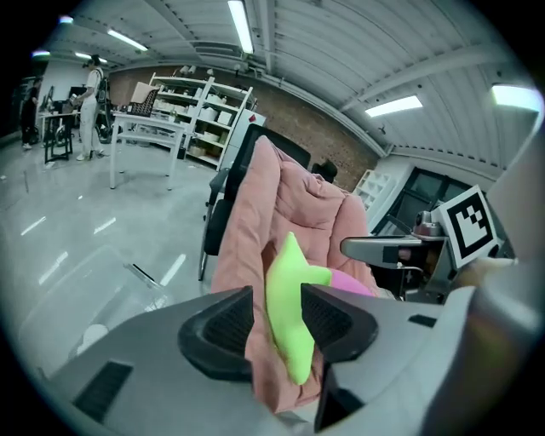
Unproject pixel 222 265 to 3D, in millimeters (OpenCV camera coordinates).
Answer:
(-101, 85, 230)

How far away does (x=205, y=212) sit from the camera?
135.1 centimetres

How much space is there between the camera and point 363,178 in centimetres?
323.9

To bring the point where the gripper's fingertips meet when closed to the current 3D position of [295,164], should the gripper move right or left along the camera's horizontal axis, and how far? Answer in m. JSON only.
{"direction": "right", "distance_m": 0.069}

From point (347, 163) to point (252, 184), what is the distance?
388.3 centimetres

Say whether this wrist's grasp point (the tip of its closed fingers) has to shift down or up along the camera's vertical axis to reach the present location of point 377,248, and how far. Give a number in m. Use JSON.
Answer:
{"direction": "up", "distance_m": 0.024}

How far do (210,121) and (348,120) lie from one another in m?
3.211

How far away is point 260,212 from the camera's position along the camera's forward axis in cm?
33.0

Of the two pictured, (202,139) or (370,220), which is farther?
(370,220)

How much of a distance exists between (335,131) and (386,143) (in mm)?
1535

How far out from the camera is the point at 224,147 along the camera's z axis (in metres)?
2.517

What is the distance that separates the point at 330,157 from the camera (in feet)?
10.339

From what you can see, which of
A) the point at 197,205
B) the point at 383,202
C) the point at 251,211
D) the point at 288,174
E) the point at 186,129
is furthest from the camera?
the point at 383,202

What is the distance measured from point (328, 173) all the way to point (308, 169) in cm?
191.8

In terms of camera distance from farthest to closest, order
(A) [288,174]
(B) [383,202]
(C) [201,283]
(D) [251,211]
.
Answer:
(B) [383,202], (C) [201,283], (A) [288,174], (D) [251,211]

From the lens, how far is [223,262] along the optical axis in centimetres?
23.3

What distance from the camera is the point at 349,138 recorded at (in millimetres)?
2878

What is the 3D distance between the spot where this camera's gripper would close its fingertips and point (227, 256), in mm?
163

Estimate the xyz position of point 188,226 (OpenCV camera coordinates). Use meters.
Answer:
(-0.805, 0.045, 1.063)

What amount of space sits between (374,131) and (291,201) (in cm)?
401.3

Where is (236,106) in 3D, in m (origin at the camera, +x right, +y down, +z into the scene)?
(-0.907, -2.656, 2.335)

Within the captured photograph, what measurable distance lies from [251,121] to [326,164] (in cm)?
195.7

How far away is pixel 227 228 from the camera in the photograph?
27.0cm

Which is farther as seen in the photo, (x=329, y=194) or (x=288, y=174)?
(x=329, y=194)

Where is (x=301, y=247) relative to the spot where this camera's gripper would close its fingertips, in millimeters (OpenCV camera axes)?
(105, 58, 428)

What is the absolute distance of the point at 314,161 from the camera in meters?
3.226

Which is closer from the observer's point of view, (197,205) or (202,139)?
(197,205)
